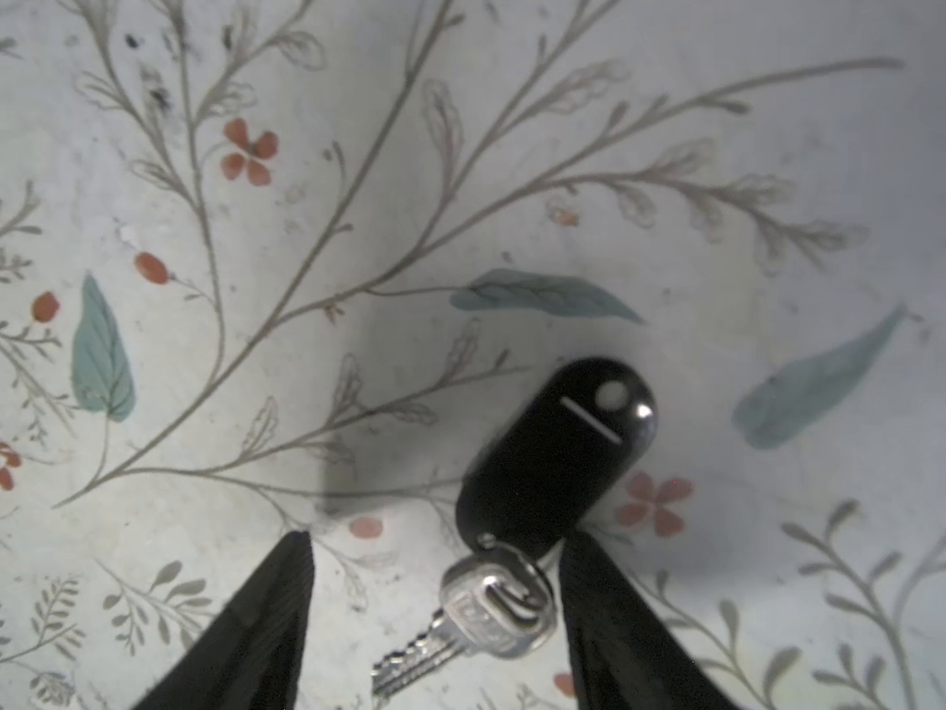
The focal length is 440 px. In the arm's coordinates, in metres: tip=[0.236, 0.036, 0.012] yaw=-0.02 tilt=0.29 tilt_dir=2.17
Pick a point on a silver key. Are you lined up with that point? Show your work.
Silver key: pixel (498, 609)
Going straight down, the gripper lands at: (437, 537)
Offset right in the picture ≈ 0.014 m
Offset up in the picture ≈ -0.016 m
Picture right, in the arm's axes = (cos(yaw), sin(yaw)) = (cos(-0.02), sin(-0.02)) = (1.000, -0.020)
Picture up, in the arm's axes = (-sin(yaw), cos(yaw)) = (0.020, 1.000)
Move = offset right × picture right + offset up × picture up = 0.014 × (1.000, -0.020) + (-0.016) × (0.020, 1.000) = (0.014, -0.016) m
Goal = tip + move = (0.236, 0.036) + (0.014, -0.016) = (0.250, 0.020) m
Distance to move = √(0.014² + (-0.016)²) = 0.021 m
Lined up (within 0.02 m)? 0.021 ≥ 0.02, so no
